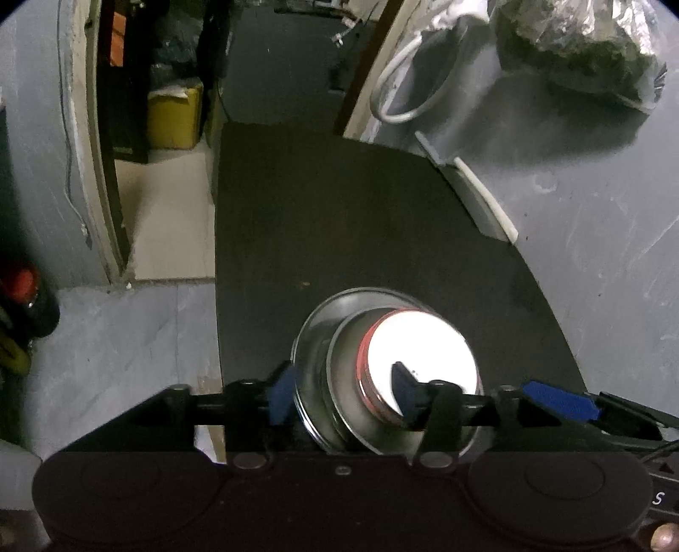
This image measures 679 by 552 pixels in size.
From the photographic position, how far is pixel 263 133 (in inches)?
17.07

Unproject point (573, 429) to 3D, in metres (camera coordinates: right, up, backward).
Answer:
(0.060, -0.036, -0.062)

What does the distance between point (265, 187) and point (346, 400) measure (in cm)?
27.7

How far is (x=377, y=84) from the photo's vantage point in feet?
1.749

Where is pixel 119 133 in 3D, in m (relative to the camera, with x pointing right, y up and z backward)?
(-1.107, 0.783, -1.123)

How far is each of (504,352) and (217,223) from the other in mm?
359

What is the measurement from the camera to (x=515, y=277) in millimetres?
449

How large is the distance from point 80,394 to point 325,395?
0.997m

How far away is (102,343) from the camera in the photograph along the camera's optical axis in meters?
0.823

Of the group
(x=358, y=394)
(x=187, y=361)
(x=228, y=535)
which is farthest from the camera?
(x=187, y=361)

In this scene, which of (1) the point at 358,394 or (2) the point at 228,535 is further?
(1) the point at 358,394

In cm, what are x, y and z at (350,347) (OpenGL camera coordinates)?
(0.4, -3.7, -21.0)

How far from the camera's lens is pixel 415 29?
477mm

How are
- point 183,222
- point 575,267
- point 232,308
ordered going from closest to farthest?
point 232,308
point 575,267
point 183,222

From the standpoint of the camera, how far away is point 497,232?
20.00 inches

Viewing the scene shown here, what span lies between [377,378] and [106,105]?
952 mm

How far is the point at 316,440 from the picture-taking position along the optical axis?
0.636 ft

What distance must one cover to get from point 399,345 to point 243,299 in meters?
0.142

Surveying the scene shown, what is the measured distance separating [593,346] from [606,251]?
146 mm

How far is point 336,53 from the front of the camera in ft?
2.728

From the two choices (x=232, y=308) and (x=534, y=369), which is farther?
(x=534, y=369)

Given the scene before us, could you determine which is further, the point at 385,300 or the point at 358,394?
the point at 385,300

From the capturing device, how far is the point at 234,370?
23.1 centimetres
